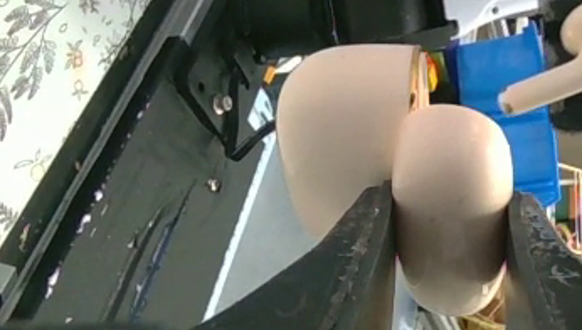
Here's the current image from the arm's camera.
Next: the surface at 315,130 or the surface at 137,125, which is closer to the camera?
=> The surface at 315,130
Next: the surface at 261,120 or the surface at 41,315, which is closer to the camera?
=> The surface at 41,315
Next: the surface at 498,63 or the surface at 335,292, which is closer to the camera?
=> The surface at 335,292
